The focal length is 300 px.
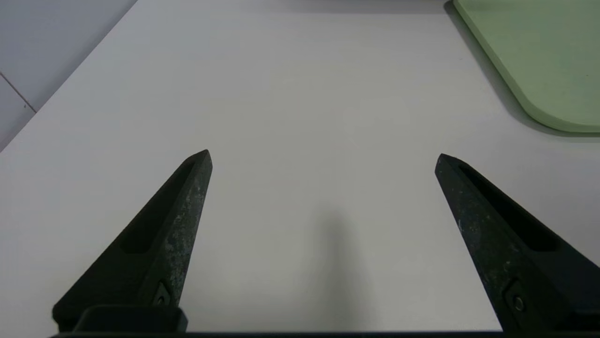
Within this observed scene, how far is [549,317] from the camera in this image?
6.6 centimetres

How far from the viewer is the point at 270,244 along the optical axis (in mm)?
182

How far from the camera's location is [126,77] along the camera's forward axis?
29.7cm

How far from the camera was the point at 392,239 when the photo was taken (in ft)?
0.598

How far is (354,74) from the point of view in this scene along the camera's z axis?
0.961ft

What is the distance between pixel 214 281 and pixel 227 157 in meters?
0.092

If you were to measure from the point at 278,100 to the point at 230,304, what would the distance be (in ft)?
0.570

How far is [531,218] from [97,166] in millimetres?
257

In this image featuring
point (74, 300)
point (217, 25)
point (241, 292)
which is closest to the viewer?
point (74, 300)

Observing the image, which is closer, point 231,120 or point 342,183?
point 342,183

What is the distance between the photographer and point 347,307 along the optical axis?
158 millimetres

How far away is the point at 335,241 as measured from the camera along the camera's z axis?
0.597ft

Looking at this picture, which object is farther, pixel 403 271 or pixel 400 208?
pixel 400 208

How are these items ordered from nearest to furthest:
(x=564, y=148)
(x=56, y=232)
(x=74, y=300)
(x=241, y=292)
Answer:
(x=74, y=300) < (x=241, y=292) < (x=56, y=232) < (x=564, y=148)

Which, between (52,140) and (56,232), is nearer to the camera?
(56,232)

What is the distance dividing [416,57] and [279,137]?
0.589 feet

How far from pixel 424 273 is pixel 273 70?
22.6 centimetres

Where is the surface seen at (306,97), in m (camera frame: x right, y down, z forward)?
(0.007, -0.066, 0.271)

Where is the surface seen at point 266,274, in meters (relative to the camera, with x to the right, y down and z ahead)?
(-0.019, 0.059, 0.170)

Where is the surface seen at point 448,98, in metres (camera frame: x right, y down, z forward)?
(0.132, -0.064, 0.266)

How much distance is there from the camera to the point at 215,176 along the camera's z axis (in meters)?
0.215

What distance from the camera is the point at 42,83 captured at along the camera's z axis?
0.276m

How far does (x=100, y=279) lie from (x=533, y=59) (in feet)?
1.275
